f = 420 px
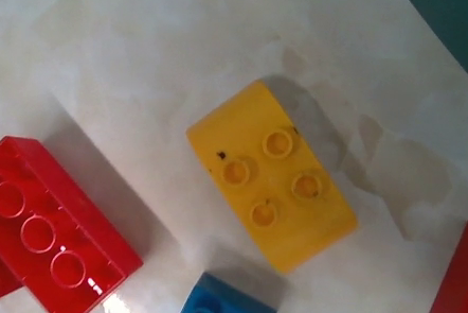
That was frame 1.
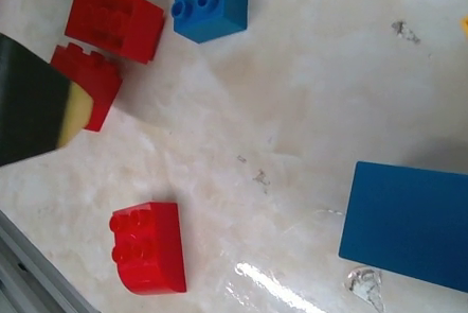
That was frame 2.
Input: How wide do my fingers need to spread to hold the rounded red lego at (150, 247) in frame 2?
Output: 0.038 metres.
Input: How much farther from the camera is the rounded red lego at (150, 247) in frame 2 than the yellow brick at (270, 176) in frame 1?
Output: 0.076 metres.
